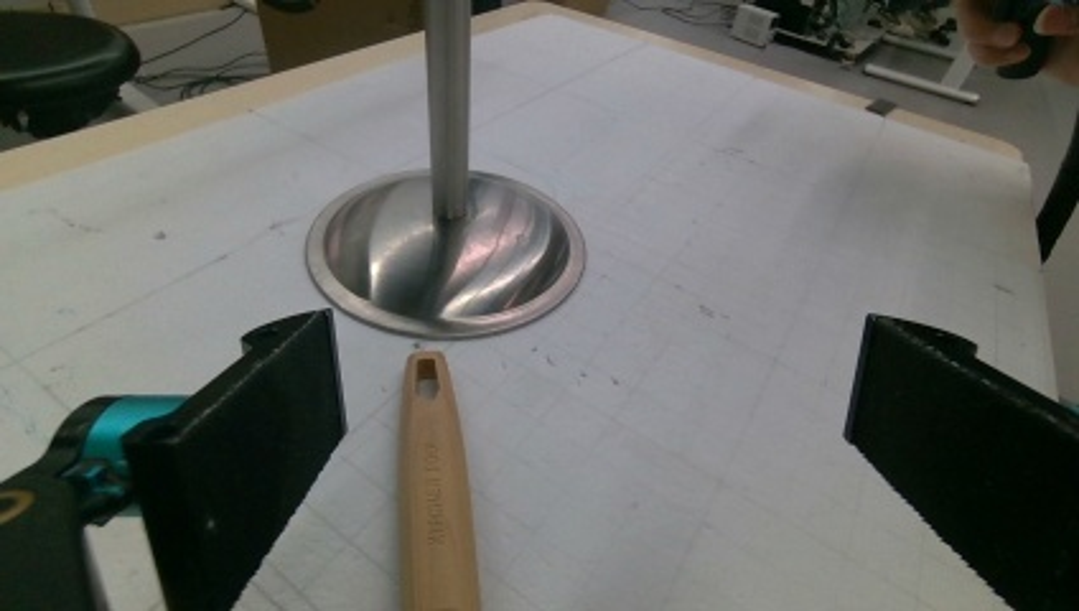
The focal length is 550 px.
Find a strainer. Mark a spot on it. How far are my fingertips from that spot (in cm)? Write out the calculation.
Where the fingertips would meet: pixel (587, 342), depth ~ 11.4 cm
Strainer: pixel (438, 490), depth ~ 17.8 cm
Ahead = object depth - fingertip depth = 17.8 - 11.4 = 6.4 cm
Right of the fingertips ~ -4.2 cm
Down from the fingertips ~ 5.2 cm
Distance = sqrt(ahead**2 + right**2 + down**2) = sqrt(6.4**2 + (-4.2)**2 + 5.2**2) = 9.3 cm
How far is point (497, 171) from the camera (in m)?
0.368
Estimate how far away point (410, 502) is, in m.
0.177
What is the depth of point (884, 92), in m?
2.624
